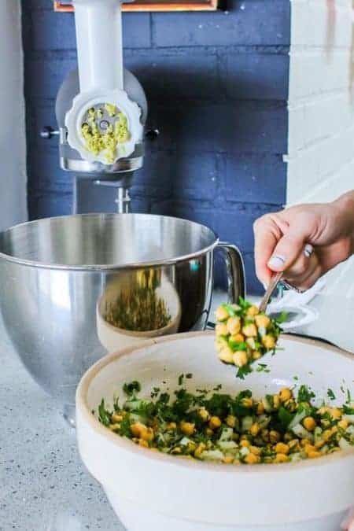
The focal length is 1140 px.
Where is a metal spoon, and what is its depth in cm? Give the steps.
Location: (270, 290)
Edge pixels: (259, 311), (280, 271)
Size in pixels = √((280 - 259)² + (311 - 271)²) = 45 px
True size ≈ 4.5 cm
Depth = focal length · true size / size in pixels = 1140 · 4.5 / 45 = 114.0 cm
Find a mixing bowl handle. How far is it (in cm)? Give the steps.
Location: (233, 274)
Edge pixels: (212, 329), (234, 245)
Size in pixels = √((234 - 212)² + (329 - 245)²) = 87 px
True size ≈ 9.5 cm
Depth = focal length · true size / size in pixels = 1140 · 9.5 / 87 = 124.5 cm
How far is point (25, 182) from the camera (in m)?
1.841
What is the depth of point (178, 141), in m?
1.729
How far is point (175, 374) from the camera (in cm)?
110.0
